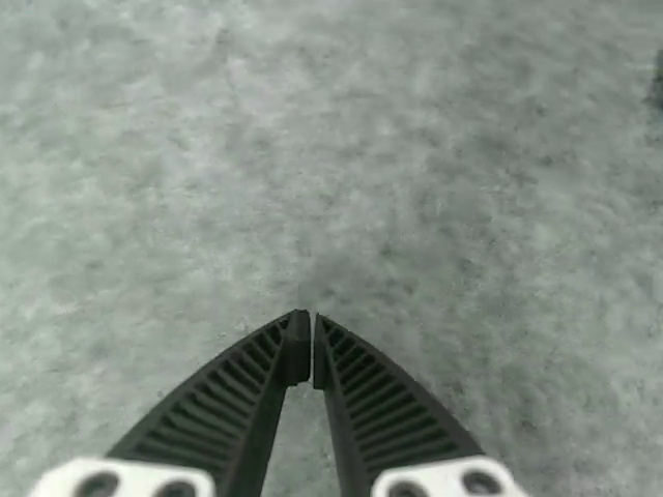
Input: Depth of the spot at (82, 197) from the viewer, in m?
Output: I'd estimate 0.141 m.
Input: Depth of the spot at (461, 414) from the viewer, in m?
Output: I'd estimate 0.135 m.
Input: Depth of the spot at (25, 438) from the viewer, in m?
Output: I'd estimate 0.133 m.
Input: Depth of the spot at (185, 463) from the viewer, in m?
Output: I'd estimate 0.079 m.
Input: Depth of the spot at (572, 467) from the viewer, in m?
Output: I'd estimate 0.132 m.
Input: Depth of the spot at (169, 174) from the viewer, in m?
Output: I'd estimate 0.142 m.
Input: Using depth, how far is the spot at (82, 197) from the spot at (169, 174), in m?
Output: I'd say 0.027 m.
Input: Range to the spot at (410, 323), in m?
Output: It's 0.138 m away.
